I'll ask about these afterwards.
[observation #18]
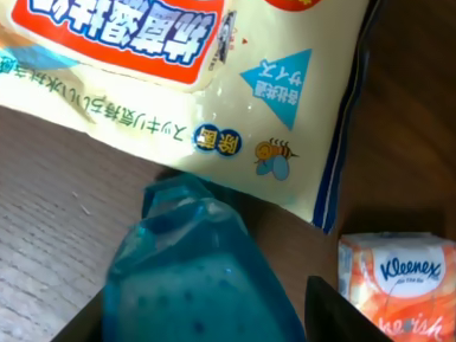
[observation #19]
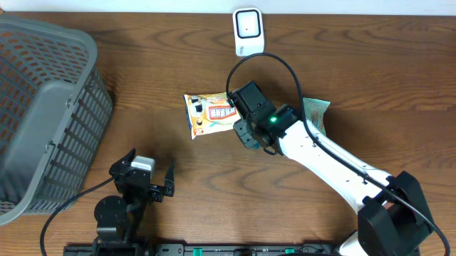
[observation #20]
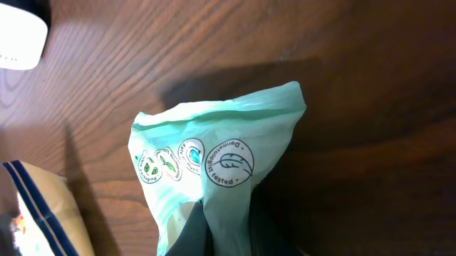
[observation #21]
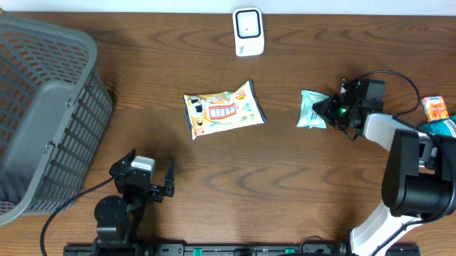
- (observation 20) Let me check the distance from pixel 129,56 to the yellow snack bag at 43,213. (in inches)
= 5.8
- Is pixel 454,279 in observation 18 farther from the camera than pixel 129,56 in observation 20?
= Yes
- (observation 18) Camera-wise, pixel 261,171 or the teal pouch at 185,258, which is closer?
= teal pouch at 185,258
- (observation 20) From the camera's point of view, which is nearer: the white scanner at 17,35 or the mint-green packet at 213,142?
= mint-green packet
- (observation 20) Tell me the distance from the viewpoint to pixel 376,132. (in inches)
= 2.6
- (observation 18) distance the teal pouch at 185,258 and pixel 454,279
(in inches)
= 6.4
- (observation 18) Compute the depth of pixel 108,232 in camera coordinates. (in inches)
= 7.4
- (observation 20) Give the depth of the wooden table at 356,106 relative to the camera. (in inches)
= 2.7
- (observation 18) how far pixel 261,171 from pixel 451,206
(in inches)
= 4.8
